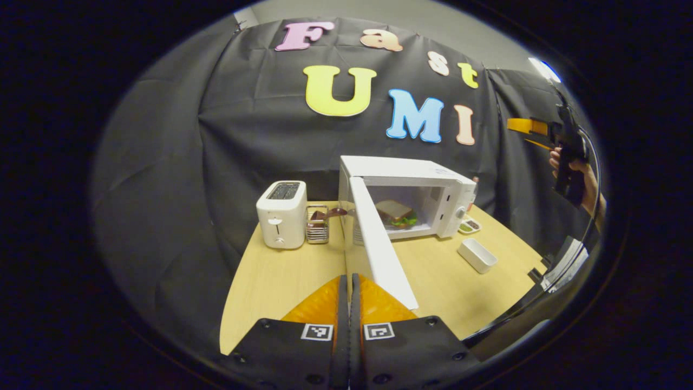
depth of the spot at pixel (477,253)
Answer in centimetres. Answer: 45.2cm
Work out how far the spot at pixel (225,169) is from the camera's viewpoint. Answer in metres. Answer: 0.669m
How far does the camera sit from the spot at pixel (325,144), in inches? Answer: 29.8in
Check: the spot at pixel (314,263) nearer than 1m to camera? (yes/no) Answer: yes
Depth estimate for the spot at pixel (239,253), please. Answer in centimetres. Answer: 88.1cm
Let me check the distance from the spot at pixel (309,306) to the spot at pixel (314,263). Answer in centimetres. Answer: 40.8cm
